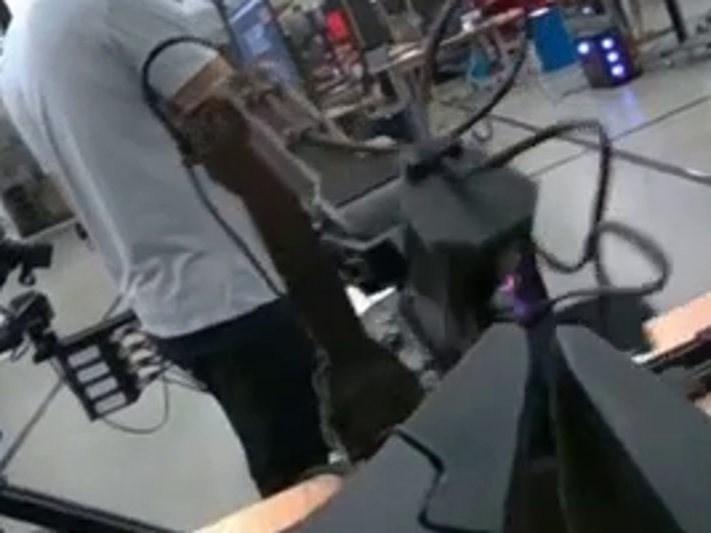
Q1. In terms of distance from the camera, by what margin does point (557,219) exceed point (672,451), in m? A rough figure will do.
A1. Roughly 4.1m

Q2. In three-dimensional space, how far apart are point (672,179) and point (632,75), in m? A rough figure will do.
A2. Roughly 2.3m

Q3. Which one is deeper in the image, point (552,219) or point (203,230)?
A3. Point (552,219)

